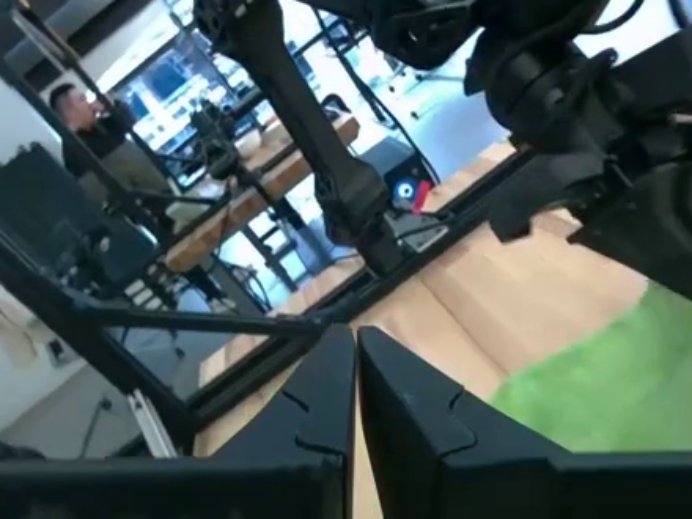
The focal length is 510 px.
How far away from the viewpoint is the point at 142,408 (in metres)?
0.65

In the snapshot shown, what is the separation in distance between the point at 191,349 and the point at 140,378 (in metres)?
2.61

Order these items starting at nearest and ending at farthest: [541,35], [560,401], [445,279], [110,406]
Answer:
[541,35] → [560,401] → [445,279] → [110,406]

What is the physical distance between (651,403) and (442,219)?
0.40 m

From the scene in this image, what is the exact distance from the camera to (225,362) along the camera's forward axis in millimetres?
799

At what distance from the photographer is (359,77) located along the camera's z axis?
14.828ft

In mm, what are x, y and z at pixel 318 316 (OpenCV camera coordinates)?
(-38, 77, 691)

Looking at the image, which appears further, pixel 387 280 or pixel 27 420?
pixel 27 420

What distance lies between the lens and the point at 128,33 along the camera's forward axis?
4.72 m

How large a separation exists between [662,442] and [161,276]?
1.66 m

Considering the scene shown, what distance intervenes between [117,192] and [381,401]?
6.604 feet

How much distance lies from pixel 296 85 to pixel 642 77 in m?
0.36

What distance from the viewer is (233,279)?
1.71 m

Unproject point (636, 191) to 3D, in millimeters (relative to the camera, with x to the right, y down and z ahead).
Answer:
(150, -35, 272)

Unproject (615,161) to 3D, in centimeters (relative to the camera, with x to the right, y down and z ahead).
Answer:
(14.1, -5.1, 27.4)

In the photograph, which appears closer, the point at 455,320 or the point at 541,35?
the point at 541,35

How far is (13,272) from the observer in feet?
1.87

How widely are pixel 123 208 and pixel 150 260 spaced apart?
0.862 ft

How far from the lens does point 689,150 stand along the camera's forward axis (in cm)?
30.8

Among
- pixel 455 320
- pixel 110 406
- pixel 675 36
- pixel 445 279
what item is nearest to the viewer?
pixel 675 36

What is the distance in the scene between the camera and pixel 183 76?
14.645 feet

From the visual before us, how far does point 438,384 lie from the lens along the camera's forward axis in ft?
0.26

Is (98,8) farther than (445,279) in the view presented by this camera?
Yes
